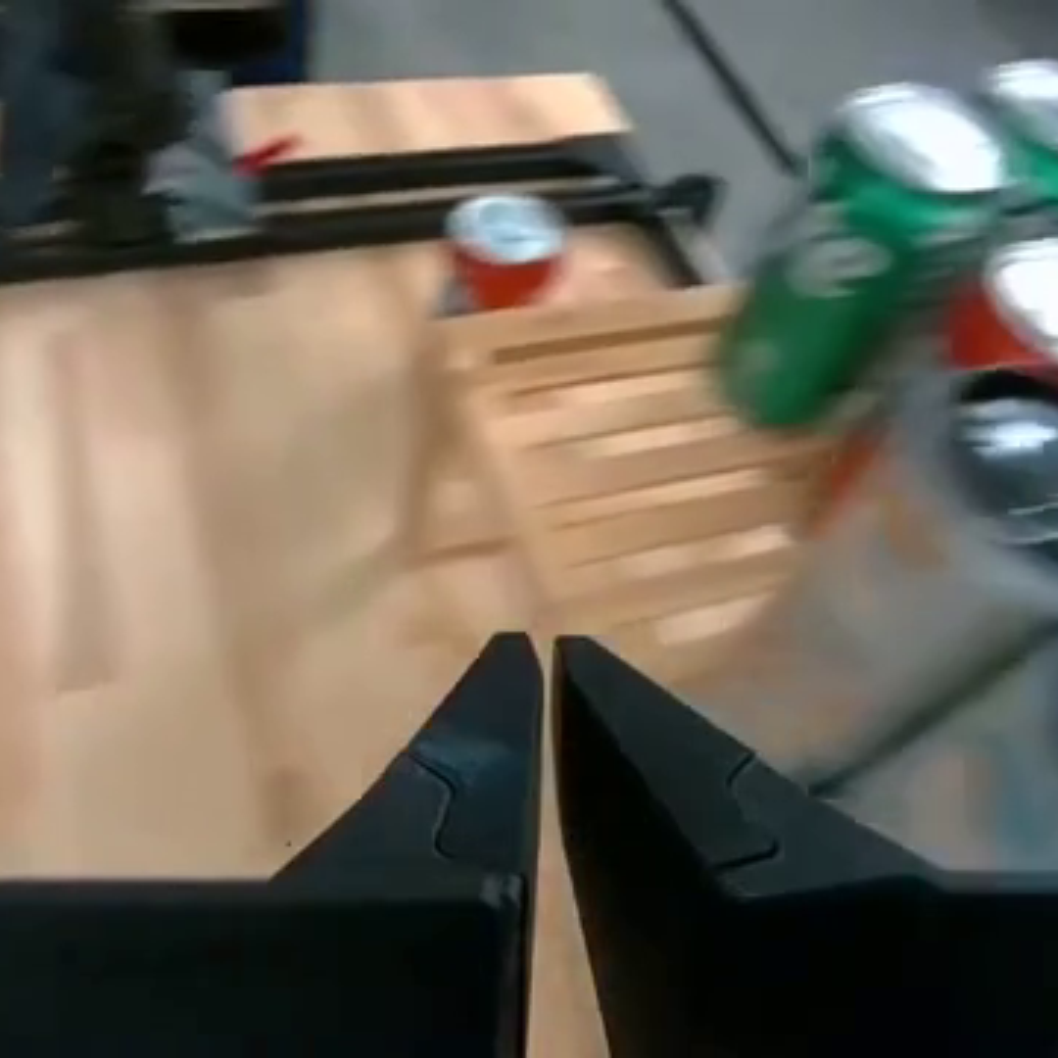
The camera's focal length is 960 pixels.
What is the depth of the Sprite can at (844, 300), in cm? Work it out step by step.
True span: about 12.8 cm
Edges: (779, 424), (954, 95)
Span in pixels = sqrt((954 - 779)^2 + (424 - 95)^2) = 373 px
Depth = focal length * true span / span in pixels = 960 * 12.8 / 373 = 32.9 cm
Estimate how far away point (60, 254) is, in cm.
59.1
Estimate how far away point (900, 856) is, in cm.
6.1
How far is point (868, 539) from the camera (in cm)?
20.5
